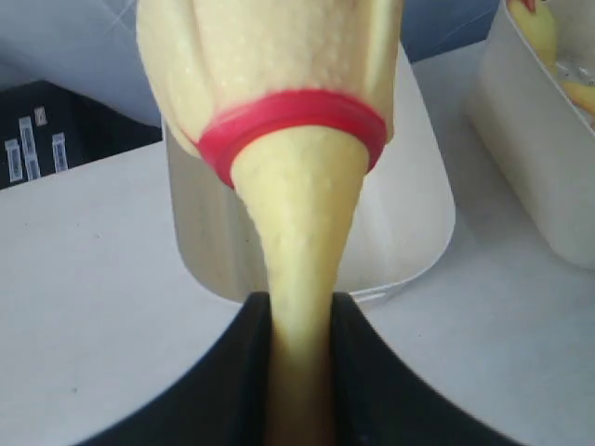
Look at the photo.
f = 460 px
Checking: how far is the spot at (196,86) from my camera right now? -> 4.1 in
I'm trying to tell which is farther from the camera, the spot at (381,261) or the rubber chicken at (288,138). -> The spot at (381,261)
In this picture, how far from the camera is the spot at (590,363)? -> 15.1 in
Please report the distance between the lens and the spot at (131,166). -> 18.5 in
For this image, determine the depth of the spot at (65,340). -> 15.7 in
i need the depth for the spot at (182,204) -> 12.1 in
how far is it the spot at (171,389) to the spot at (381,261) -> 14.1 in
